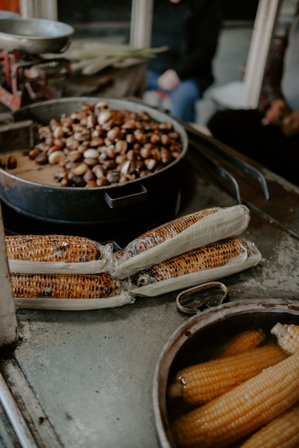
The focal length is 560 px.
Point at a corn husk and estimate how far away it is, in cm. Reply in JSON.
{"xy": [187, 239], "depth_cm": 79.2}
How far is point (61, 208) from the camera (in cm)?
81.2
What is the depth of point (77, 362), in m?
0.702
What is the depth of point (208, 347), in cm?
73.1
